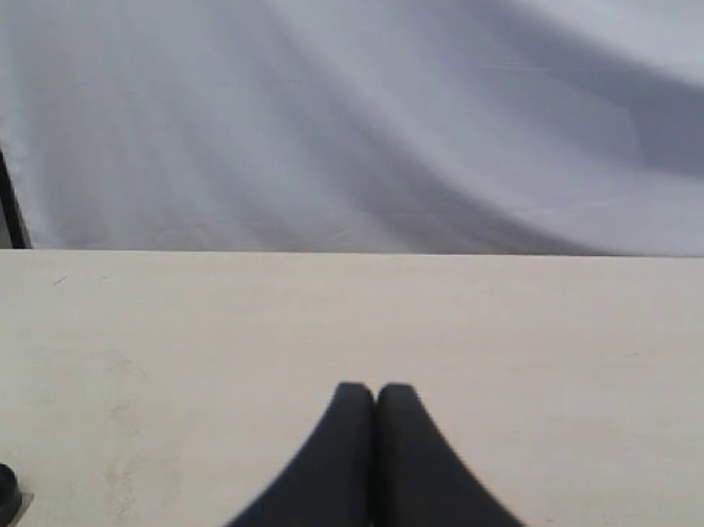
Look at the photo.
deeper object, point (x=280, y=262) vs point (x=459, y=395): point (x=280, y=262)
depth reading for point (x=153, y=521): 40.3 cm
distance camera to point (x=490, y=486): 41.7 cm
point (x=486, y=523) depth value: 7.6 cm
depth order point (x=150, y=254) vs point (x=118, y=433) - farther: point (x=150, y=254)
